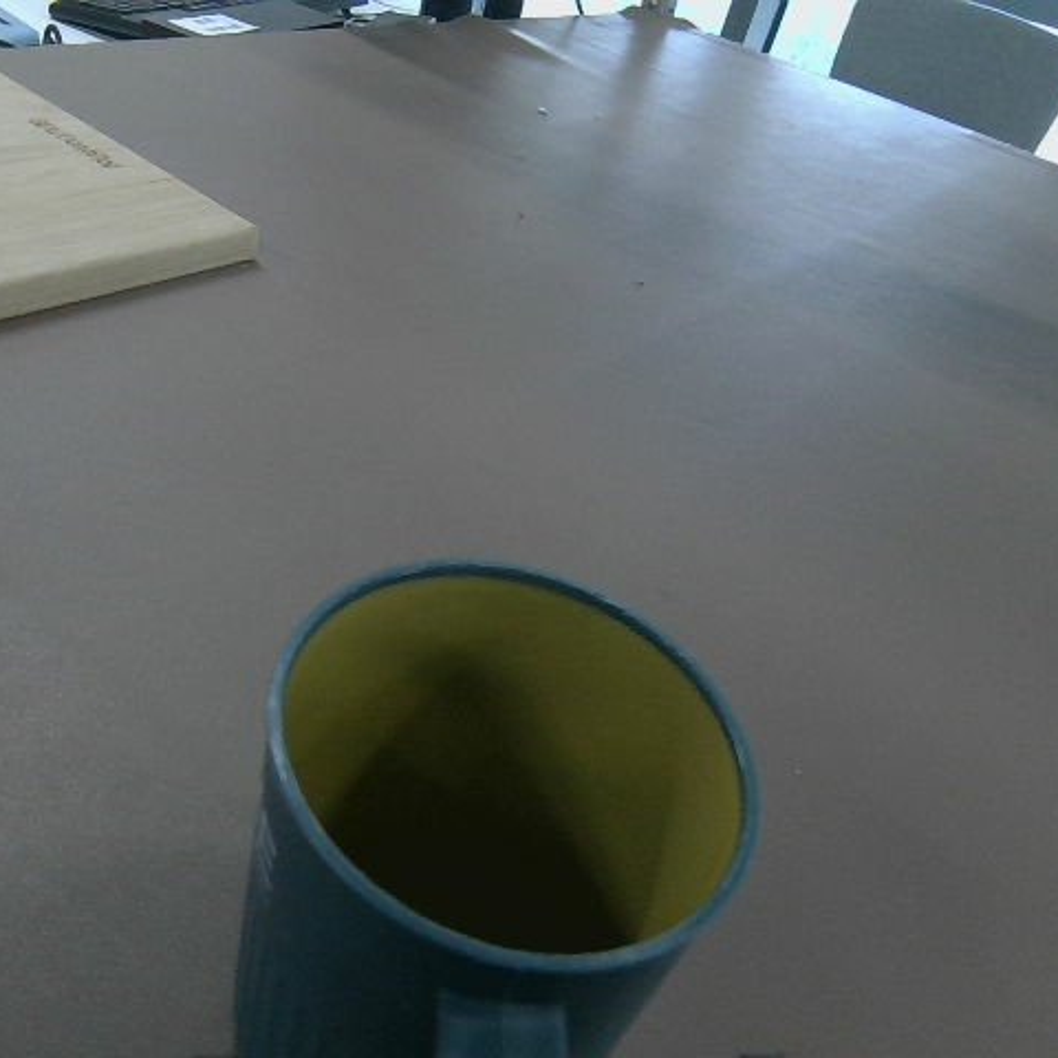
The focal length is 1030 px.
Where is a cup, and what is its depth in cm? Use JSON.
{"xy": [510, 814], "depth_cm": 22.2}
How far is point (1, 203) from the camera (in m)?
0.463
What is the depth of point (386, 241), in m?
0.561
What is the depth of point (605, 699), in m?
0.200
